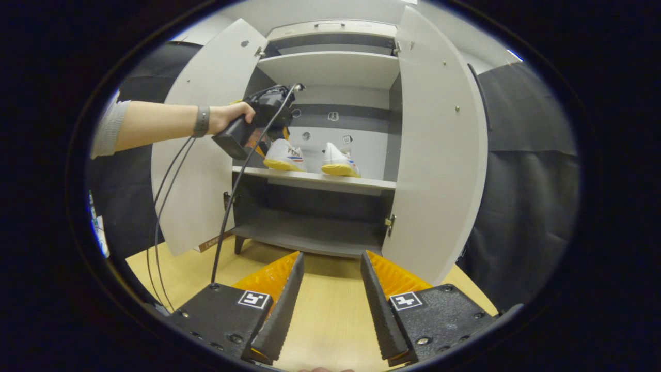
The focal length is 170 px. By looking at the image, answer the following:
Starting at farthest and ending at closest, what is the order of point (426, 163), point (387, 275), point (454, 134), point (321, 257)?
1. point (321, 257)
2. point (426, 163)
3. point (454, 134)
4. point (387, 275)

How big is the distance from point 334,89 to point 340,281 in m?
0.826

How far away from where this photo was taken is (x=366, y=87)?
578 millimetres

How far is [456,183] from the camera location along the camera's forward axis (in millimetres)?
145

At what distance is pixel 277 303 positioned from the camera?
0.069 m

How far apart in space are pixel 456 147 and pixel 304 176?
31.8 cm

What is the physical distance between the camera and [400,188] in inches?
13.17

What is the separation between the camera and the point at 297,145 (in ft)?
2.186

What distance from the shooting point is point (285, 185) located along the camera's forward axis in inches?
25.97

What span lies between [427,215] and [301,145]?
0.585 meters

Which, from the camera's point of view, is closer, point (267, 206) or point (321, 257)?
point (321, 257)

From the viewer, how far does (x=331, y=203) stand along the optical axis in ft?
2.116

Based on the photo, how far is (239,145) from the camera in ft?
0.782

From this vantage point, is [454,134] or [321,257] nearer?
[454,134]

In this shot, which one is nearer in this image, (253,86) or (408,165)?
(408,165)

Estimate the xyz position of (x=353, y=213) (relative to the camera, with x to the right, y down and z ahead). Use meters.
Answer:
(0.087, 0.102, 0.639)

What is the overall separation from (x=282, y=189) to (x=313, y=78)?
0.559m

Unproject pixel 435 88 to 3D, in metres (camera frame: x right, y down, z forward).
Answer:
(0.161, -0.179, 0.168)

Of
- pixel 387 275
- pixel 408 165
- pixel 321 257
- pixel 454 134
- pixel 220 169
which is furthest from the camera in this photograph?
pixel 321 257

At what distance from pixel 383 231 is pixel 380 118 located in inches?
19.54

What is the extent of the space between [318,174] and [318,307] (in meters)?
0.369

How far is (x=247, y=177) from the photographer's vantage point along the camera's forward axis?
1.679 feet

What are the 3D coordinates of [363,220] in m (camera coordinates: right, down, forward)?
(0.122, 0.128, 0.602)
